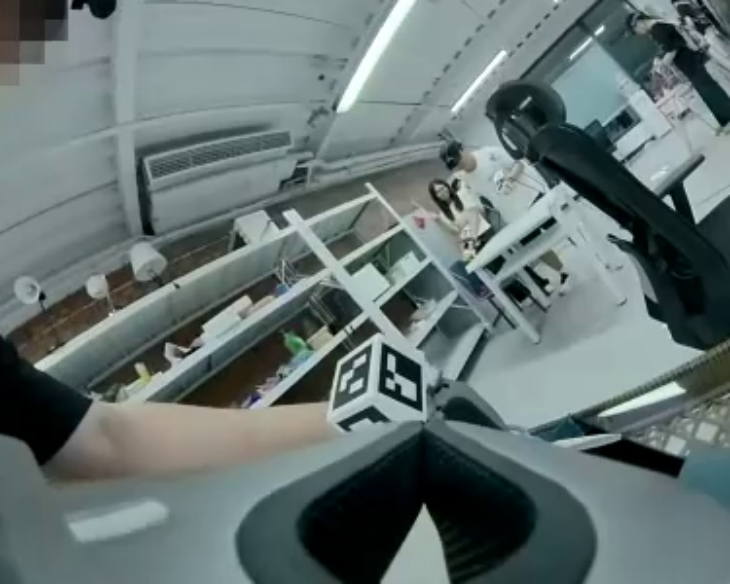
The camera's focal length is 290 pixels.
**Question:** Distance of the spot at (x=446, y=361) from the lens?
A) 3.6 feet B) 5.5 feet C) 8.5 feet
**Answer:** C

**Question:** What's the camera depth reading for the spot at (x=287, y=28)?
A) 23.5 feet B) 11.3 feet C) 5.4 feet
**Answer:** C

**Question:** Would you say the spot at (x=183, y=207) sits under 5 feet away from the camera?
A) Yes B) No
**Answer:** B

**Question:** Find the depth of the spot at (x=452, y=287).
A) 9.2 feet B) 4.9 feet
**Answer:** A

